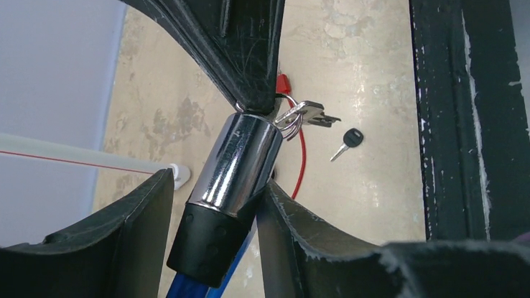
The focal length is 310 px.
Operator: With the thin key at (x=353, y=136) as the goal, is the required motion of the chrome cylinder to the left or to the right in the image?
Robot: Right.
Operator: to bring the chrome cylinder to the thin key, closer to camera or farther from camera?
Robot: Farther.
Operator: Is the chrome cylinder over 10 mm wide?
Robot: Yep.
